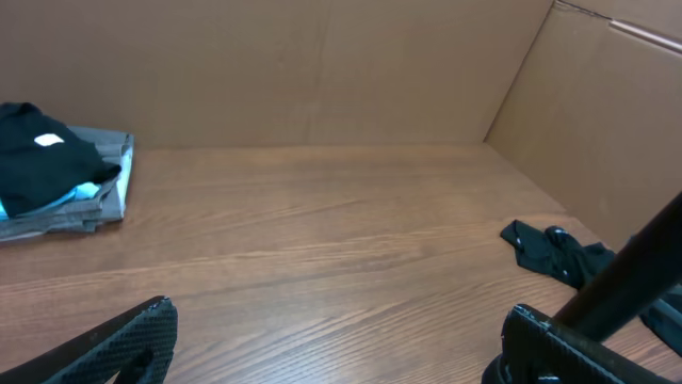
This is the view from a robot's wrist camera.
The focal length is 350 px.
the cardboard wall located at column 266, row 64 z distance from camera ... 80.4 cm
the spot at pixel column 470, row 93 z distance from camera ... 109.0 cm
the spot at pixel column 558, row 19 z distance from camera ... 97.4 cm
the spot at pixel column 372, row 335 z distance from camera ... 56.9 cm
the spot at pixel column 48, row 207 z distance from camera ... 55.1 cm
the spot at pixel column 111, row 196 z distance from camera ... 61.8 cm
